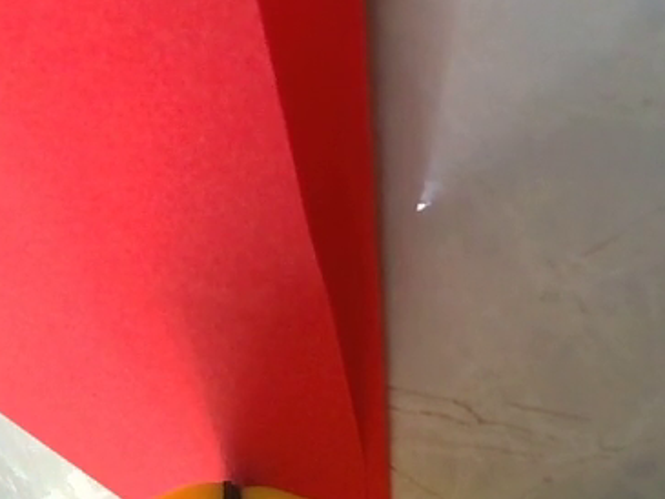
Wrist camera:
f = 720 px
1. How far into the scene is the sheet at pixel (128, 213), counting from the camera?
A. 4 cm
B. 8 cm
B
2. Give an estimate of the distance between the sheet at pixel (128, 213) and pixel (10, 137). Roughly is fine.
2 cm
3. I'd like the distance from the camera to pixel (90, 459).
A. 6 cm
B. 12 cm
B
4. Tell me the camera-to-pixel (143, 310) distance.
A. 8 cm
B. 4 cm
A
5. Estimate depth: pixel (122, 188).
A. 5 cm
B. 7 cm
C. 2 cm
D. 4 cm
B
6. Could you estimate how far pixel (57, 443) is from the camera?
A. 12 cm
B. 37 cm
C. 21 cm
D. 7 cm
A
